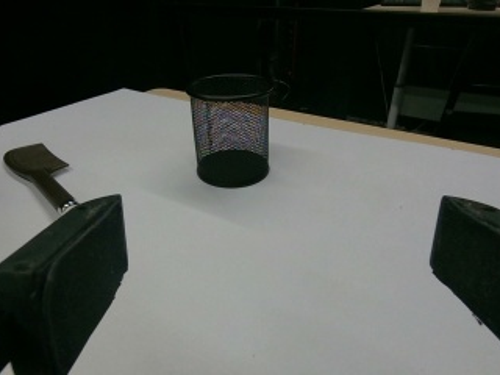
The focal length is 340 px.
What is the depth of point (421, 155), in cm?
41.6
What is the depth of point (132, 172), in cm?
39.3
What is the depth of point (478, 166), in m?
0.390
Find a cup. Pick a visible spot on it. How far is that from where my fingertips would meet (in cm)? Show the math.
Where the fingertips would meet: pixel (274, 212), depth: about 11.2 cm
Cup: pixel (228, 96), depth: about 30.8 cm
Ahead = object depth - fingertip depth = 30.8 - 11.2 = 19.6 cm
Right of the fingertips: about -2.6 cm
Down from the fingertips: about -9.1 cm
Straight-line distance = sqrt(ahead^2 + right^2 + down^2) = sqrt(19.6^2 + (-2.6)^2 + (-9.1)^2) = 21.8 cm
